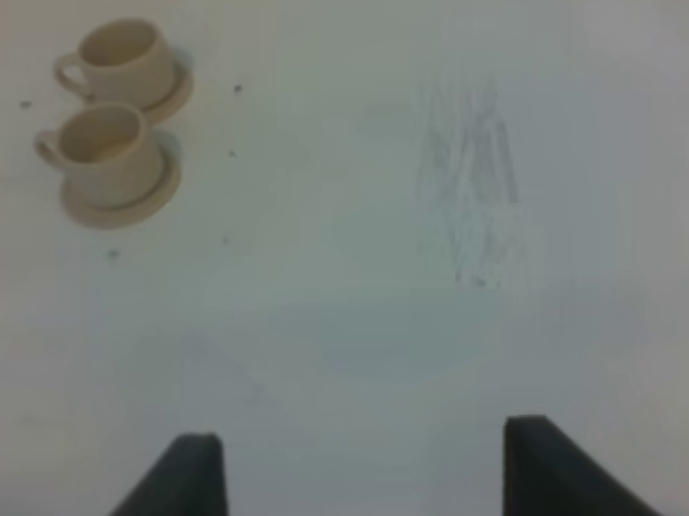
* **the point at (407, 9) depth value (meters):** 0.623
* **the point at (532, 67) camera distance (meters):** 0.564
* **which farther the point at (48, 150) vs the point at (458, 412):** point at (48, 150)
